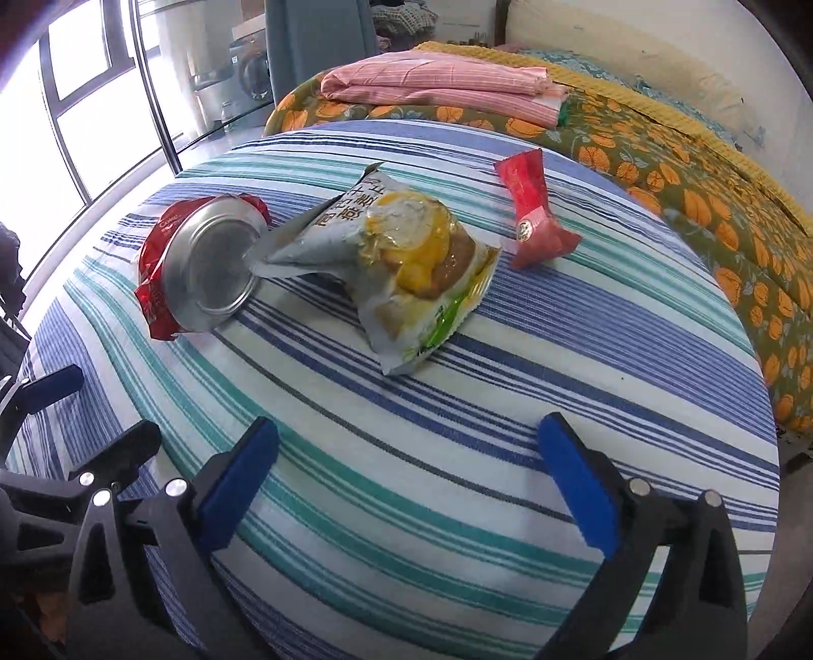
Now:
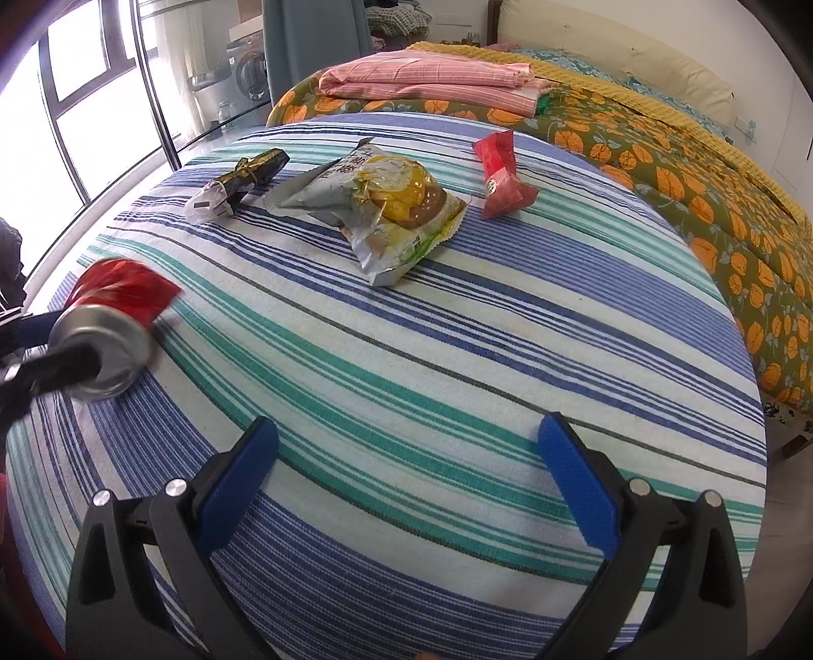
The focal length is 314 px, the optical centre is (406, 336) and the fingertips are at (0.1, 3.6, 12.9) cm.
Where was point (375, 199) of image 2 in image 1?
[388, 261]
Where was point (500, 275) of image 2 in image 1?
[536, 352]
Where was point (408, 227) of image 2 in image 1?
[429, 297]
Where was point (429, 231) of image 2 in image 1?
[454, 294]
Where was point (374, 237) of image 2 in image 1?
[387, 312]
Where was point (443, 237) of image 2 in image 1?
[470, 304]
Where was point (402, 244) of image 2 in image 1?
[422, 321]
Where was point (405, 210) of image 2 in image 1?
[426, 275]
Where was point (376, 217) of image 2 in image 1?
[389, 283]
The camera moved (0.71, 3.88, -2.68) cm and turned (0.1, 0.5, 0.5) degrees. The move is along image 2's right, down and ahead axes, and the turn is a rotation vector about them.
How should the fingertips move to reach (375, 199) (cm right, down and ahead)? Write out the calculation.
In image 1: (388, 261)
Lens distortion: too large to triangulate
Depth ≈ 14.2 cm
Right of the camera ≈ -1.5 cm
Down from the camera ≈ -6.7 cm
Offset = (right, down, depth) − fingertips = (-1.5, -6.7, 14.2) − (0.1, 3.6, 12.9) = (-1.6, -10.3, 1.3) cm
Between the fingers? no
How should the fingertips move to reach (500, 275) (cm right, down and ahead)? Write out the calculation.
In image 1: (536, 352)
Lens distortion: small
Without the rotation = (536, 352) rotated by (-0.1, -0.5, -0.5) degrees = (533, 351)
Parallax in y = 351 − 275 = 76 px
Pixels from centre = 351 − 336 = 15 px
Depth = (focal length × move down − pixels from centre × move ahead) ÷ parallax = (314 × 3.88 − 15 × (-2.68)) ÷ 76 = (1218.32 − (-40.2)) ÷ 76 = 1258.52 ÷ 76 = 16.6 cm
Right of the camera ≈ 5.2 cm
Down from the camera ≈ -3.4 cm
Offset = (right, down, depth) − fingertips = (5.2, -3.4, 16.6) − (0.1, 3.6, 12.9) = (5.1, -7.0, 3.7) cm
Between the fingers? no
